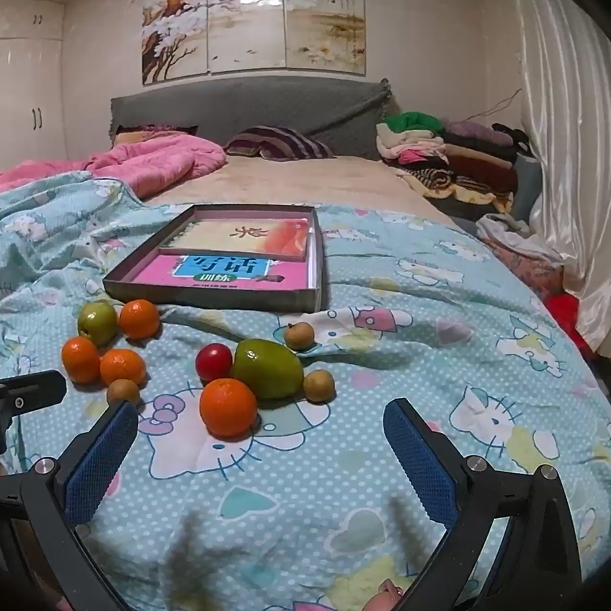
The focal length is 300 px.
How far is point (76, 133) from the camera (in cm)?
204.0
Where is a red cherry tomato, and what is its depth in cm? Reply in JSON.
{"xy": [214, 362], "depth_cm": 21.4}
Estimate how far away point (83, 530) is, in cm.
11.3
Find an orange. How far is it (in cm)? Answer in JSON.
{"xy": [228, 406], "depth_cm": 17.7}
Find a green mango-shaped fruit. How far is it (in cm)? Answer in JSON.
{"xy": [267, 368], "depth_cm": 20.0}
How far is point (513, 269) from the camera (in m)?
0.970
